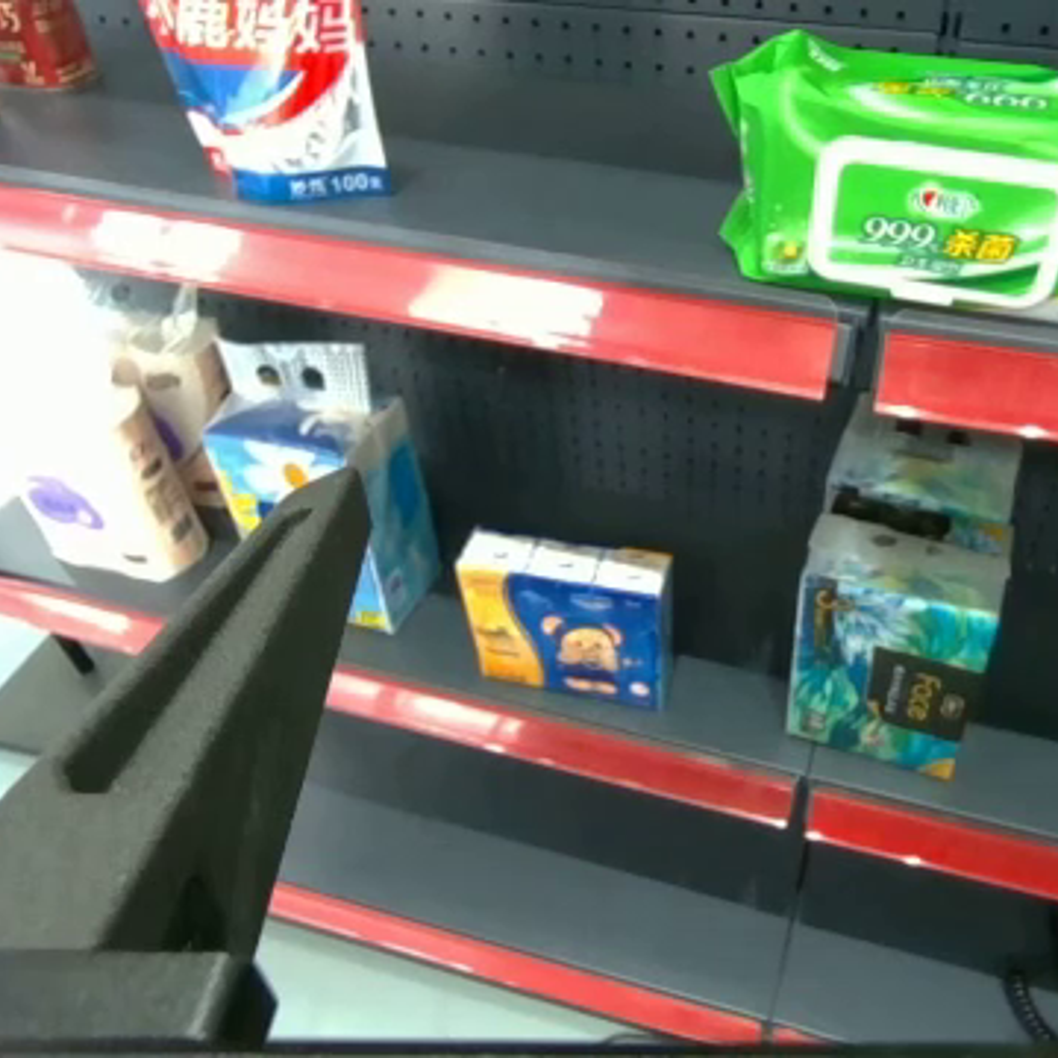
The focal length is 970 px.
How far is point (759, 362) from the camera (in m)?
0.489
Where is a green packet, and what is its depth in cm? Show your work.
Pixel: (962, 180)
Edge pixels: (953, 303), (977, 63)
Span in pixels = sqrt((977 - 953)**2 + (303 - 63)**2) = 241 px
Actual span ~ 10.8 cm
Distance = focal length * actual span / span in pixels = 970 * 10.8 / 241 = 43.5 cm
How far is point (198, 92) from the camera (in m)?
0.543
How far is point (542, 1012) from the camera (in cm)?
101.7
